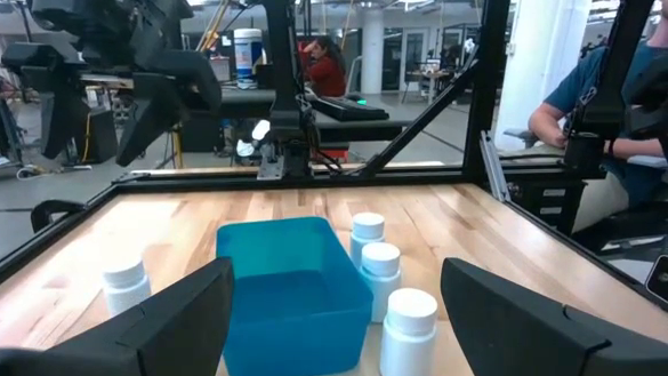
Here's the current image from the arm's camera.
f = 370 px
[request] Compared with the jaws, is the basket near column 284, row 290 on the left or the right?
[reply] Left.
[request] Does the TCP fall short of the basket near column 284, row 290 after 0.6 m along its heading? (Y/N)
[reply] N.
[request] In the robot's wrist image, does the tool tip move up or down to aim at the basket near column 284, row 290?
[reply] Down.
